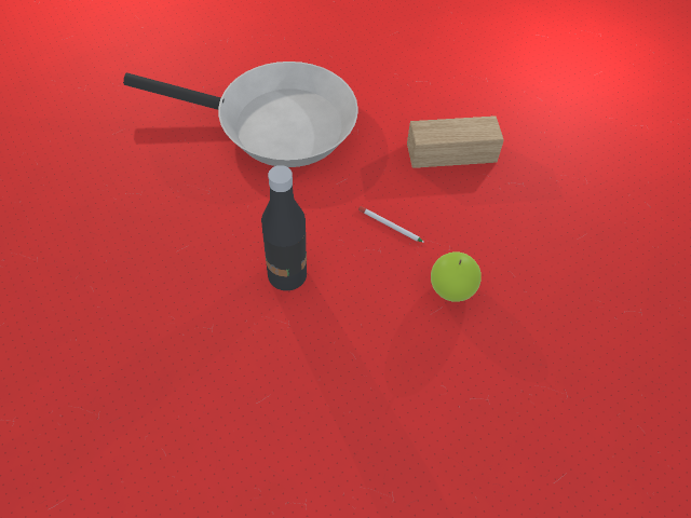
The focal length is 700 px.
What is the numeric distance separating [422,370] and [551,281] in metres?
0.26

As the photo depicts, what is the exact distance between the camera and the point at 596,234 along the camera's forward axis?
1.13m

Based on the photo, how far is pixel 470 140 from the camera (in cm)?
115.8

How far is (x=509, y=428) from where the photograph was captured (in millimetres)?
941

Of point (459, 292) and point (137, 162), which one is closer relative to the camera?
point (459, 292)

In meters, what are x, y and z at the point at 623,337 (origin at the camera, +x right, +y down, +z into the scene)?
(0.408, 0.115, 1.025)

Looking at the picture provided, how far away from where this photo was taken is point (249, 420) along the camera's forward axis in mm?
937

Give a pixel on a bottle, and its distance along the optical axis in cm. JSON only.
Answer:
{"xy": [284, 233], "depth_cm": 93.5}

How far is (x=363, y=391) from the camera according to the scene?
0.96 metres

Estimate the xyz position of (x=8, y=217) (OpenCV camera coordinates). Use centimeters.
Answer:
(-53.7, -6.6, 111.3)

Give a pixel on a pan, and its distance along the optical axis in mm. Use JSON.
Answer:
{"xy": [276, 110], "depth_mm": 1259}

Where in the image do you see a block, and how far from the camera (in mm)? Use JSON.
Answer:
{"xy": [455, 141], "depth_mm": 1156}

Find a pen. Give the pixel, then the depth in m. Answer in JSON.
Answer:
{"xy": [390, 223], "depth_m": 1.119}

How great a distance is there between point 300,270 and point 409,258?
181 millimetres

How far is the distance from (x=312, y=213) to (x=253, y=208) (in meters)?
0.10

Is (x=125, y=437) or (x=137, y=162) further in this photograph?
(x=137, y=162)

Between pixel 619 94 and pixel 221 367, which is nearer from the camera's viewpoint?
pixel 221 367

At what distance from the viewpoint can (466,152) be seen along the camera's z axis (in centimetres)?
117.9

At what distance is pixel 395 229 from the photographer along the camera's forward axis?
3.665 ft

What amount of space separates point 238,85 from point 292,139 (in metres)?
0.14

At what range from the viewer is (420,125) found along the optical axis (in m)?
1.17
